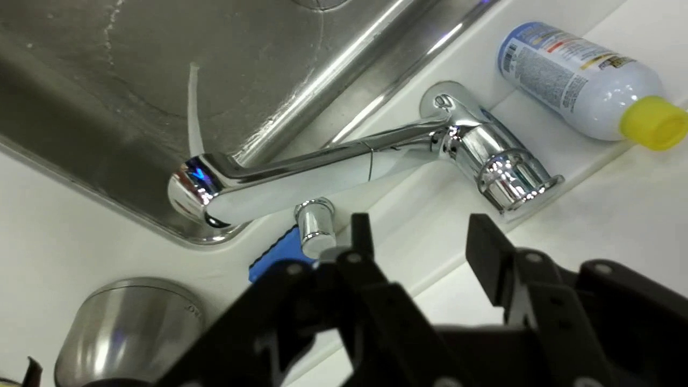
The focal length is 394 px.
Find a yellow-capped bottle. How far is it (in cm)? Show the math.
Position in the image: (580, 82)
Edges: (578, 130), (609, 50)
Size in the image = √((609 − 578)² + (130 − 50)²) = 86 px
Physical size ≈ 6.6 cm
Depth = focal length × physical size / size in the image = 394 × 6.6 / 86 = 30.2 cm
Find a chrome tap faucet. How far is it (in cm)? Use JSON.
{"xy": [349, 166], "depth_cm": 32.3}
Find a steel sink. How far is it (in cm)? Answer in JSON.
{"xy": [247, 59], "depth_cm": 52.3}
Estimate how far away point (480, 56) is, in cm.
42.8
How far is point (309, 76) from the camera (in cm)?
54.1
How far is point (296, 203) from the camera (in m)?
0.310
